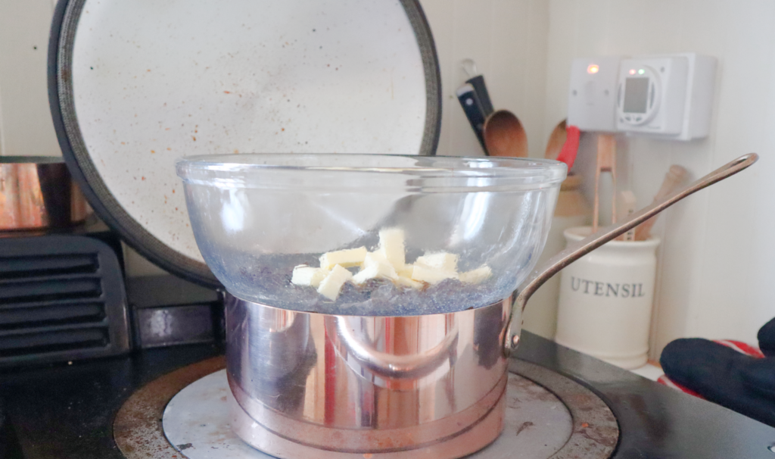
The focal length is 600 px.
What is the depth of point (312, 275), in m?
0.40
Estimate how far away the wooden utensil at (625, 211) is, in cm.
80.7
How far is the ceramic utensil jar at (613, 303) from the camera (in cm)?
79.0
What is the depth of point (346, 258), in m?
0.41
